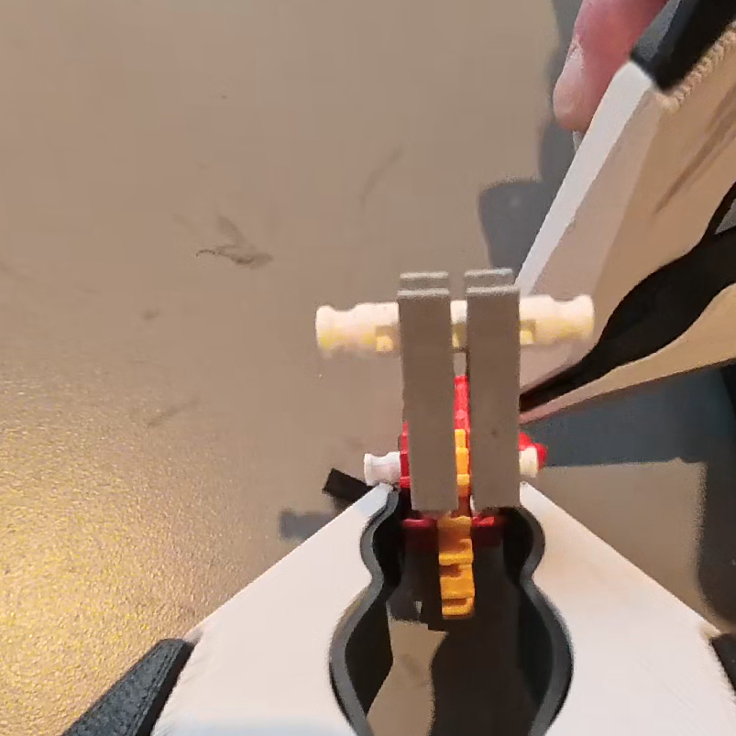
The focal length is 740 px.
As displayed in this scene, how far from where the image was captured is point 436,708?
0.137 metres

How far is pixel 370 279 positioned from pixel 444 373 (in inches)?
3.37

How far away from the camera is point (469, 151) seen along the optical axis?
0.664ft

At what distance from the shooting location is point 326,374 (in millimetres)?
163

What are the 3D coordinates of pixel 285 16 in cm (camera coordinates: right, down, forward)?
(-1.6, -7.4, 20.0)

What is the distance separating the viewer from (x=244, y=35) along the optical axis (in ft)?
0.635

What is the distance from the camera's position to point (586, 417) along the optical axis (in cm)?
17.9

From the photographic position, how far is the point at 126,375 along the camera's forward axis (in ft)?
0.492

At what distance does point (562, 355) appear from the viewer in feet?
0.455

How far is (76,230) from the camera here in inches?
6.30

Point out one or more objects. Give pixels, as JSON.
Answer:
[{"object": "small brick model", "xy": [455, 416]}]

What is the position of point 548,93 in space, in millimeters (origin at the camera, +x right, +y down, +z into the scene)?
(51, -69, 221)
